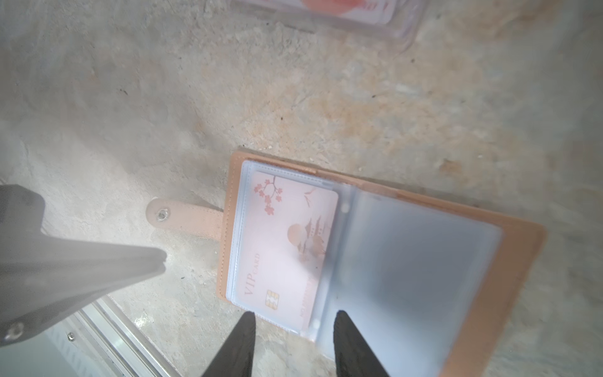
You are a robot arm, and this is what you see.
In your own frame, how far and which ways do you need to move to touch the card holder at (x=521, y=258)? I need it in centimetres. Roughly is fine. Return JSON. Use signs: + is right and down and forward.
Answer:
{"right_cm": 11, "down_cm": -2, "forward_cm": 2}
